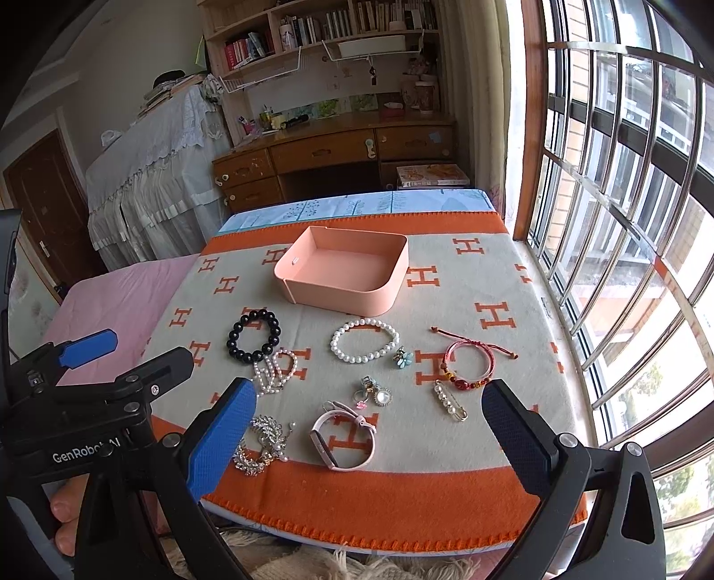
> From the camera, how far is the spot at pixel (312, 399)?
In this image, the depth of the spot at pixel (312, 399) is roughly 0.293 m.
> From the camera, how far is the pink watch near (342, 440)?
In this image, the depth of the pink watch near (342, 440) is roughly 0.257 m.
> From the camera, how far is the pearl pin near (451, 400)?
In this image, the depth of the pearl pin near (451, 400) is roughly 0.268 m.
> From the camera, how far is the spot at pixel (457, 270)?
In this image, the depth of the spot at pixel (457, 270) is roughly 0.396 m.
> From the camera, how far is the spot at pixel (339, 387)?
In this image, the depth of the spot at pixel (339, 387) is roughly 0.298 m.
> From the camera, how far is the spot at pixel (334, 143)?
In this image, the depth of the spot at pixel (334, 143) is roughly 1.030 m.
